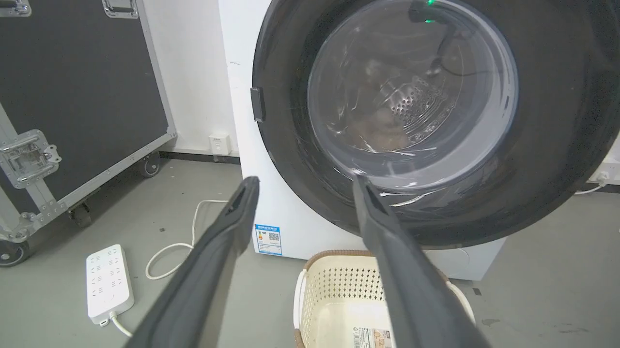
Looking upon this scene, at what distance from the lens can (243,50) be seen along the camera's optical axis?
421 millimetres

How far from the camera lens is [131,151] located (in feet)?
3.103

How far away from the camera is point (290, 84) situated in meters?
0.425

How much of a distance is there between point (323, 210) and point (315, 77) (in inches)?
10.90

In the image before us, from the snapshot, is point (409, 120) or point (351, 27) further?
point (409, 120)

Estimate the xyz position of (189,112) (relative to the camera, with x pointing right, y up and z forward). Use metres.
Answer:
(-0.587, 0.276, 1.154)

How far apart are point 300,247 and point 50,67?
34.64 inches

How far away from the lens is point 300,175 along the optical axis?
19.39 inches

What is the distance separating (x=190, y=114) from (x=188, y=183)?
34.9cm

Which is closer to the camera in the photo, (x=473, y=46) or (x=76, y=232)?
(x=473, y=46)

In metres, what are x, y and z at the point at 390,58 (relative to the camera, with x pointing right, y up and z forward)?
(0.146, 0.199, 0.421)

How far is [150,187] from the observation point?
106.4 centimetres

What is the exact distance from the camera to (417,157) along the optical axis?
0.485 m

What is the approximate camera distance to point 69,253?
0.732 metres

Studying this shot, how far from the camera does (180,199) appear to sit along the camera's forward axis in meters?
0.980

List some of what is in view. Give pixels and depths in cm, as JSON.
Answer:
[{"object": "perforated drum", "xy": [417, 104], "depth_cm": 45.2}, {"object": "black wheeled case", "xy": [82, 82], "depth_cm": 72.3}]

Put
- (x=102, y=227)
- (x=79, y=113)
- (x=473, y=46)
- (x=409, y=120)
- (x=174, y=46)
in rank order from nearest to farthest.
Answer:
(x=473, y=46)
(x=409, y=120)
(x=79, y=113)
(x=102, y=227)
(x=174, y=46)

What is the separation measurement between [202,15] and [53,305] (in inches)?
42.40
